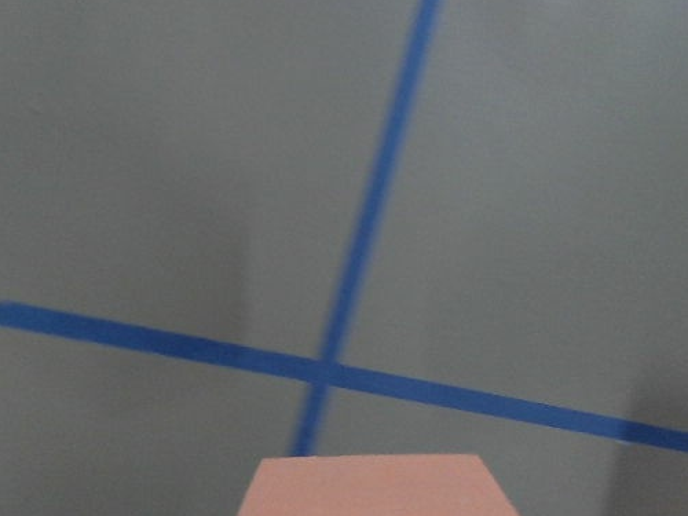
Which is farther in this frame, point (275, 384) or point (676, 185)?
point (676, 185)

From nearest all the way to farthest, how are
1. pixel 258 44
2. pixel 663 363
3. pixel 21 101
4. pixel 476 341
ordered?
pixel 21 101, pixel 258 44, pixel 476 341, pixel 663 363

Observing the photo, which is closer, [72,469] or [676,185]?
[72,469]

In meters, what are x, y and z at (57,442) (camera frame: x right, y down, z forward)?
(-0.110, 0.071, 0.244)

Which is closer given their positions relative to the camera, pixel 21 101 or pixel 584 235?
pixel 21 101

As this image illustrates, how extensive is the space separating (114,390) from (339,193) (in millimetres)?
120

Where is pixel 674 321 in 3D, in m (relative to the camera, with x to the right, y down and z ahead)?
(0.159, 0.030, 0.312)

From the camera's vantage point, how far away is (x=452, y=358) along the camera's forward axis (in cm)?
28.4

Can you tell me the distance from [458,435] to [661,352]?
109 millimetres

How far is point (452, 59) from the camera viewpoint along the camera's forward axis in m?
0.282

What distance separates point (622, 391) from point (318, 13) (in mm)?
222

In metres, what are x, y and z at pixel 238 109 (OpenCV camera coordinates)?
(-0.043, -0.061, 0.259)

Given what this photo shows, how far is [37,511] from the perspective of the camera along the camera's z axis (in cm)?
24.3

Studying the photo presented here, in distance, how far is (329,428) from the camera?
271 mm

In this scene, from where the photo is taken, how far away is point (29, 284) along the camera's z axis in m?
0.241

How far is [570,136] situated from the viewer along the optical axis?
0.297 metres

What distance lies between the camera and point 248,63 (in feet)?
0.852

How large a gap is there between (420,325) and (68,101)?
0.559 ft

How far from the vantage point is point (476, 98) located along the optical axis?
0.285 meters

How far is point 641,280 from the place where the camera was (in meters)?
0.308

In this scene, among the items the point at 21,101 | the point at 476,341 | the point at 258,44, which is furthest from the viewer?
the point at 476,341

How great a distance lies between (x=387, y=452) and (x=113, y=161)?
0.543 feet

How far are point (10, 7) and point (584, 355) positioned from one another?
0.284 m
